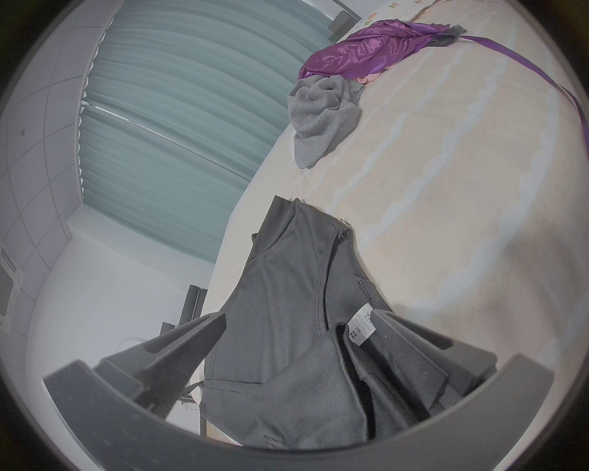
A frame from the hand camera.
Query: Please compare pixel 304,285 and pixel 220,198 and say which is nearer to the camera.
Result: pixel 304,285
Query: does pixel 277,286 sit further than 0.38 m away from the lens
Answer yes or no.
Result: no
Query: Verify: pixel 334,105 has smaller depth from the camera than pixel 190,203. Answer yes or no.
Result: yes
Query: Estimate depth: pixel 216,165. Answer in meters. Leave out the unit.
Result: 1.42
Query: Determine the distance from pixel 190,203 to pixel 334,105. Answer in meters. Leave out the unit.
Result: 1.98
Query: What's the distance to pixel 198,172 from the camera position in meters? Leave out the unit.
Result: 1.45
